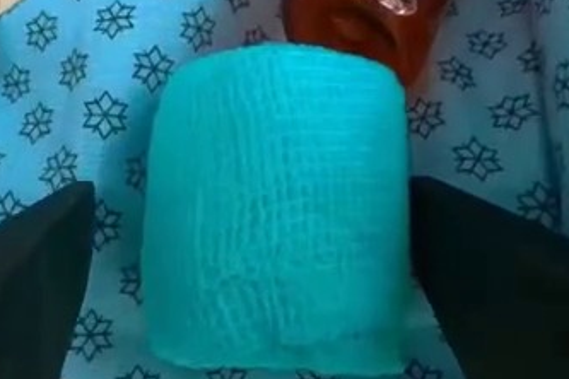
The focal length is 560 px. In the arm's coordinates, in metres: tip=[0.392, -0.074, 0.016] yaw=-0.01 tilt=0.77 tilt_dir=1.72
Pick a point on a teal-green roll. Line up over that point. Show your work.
Teal-green roll: at (275, 267)
Spot straight below the gripper: (264, 211)
Gap right in the image ≈ 0.002 m
Gap up in the image ≈ -0.013 m
Image right, in the arm's axes = (cos(yaw), sin(yaw)) = (cos(-0.01), sin(-0.01)) = (1.000, -0.010)
Image up, in the arm's axes = (-sin(yaw), cos(yaw)) = (0.010, 1.000)
Move = gap right × image right + gap up × image up = 0.002 × (1.000, -0.010) + (-0.013) × (0.010, 1.000) = (0.002, -0.013) m
Goal = tip + move = (0.392, -0.074) + (0.002, -0.013) = (0.394, -0.087) m
Distance to move = √(0.002² + (-0.013)²) = 0.013 m
Already lined up (within 0.02 m)? 0.013 < 0.02, so yes
